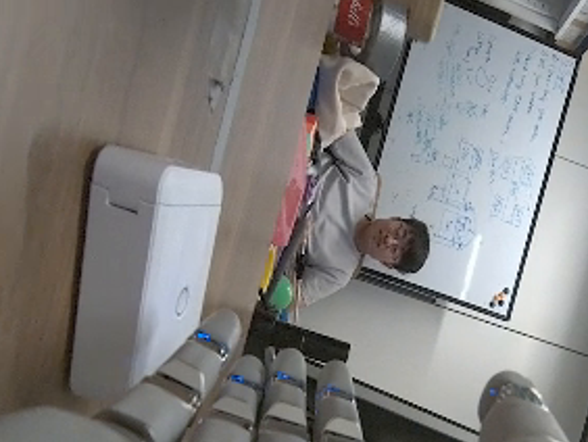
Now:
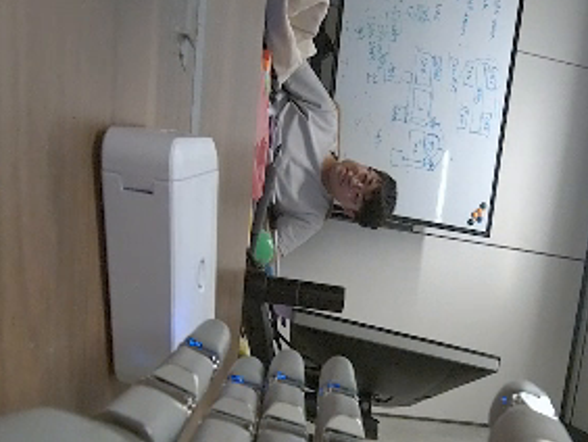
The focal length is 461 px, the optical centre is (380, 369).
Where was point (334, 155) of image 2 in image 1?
[369, 219]
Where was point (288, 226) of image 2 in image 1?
[315, 278]
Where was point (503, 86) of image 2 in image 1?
[539, 184]
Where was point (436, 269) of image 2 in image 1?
[452, 344]
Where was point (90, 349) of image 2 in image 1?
[44, 354]
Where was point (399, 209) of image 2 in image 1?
[424, 278]
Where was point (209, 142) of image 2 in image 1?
[215, 179]
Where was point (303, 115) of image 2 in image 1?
[344, 179]
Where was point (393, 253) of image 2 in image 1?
[411, 321]
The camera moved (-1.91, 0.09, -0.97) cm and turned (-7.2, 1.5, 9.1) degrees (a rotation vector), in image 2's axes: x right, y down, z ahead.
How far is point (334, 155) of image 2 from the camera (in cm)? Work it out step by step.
Match in image 1: (369, 219)
Lens distortion: small, but non-square pixels can throw off triangulation
Estimated depth ~ 174.5 cm
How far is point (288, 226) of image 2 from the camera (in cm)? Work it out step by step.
Match in image 1: (315, 278)
Lens distortion: small, but non-square pixels can throw off triangulation
Estimated depth ~ 172.4 cm
